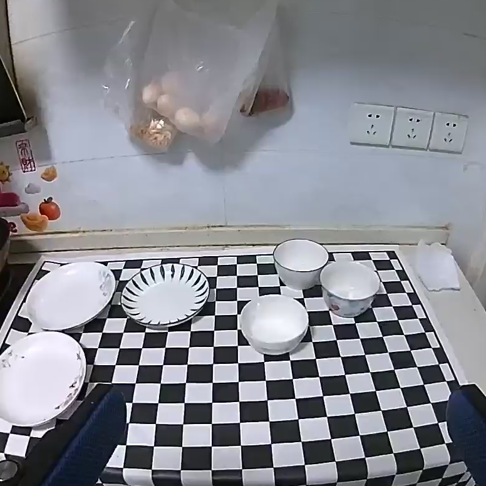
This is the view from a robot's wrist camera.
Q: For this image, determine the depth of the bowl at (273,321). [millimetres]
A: 656 mm
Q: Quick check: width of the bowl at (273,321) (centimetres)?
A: 11.4 cm
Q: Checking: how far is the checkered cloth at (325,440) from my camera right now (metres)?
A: 0.517 m
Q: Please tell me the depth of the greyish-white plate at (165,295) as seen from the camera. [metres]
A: 0.743 m
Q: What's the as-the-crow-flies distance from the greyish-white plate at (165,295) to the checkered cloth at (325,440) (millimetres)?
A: 424 mm
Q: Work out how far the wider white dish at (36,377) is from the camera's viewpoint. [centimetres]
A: 55.6 cm
